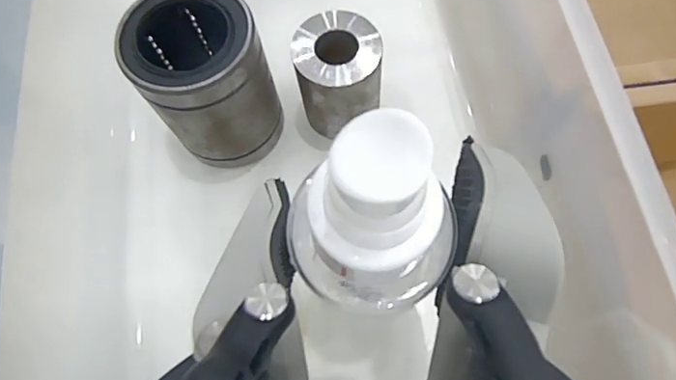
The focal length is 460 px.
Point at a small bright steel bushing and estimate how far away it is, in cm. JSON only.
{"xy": [337, 73], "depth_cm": 18.6}
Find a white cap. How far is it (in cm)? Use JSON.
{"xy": [376, 195], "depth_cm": 8.0}
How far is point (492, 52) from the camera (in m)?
0.205
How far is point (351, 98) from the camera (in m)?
0.196
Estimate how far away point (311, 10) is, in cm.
25.9
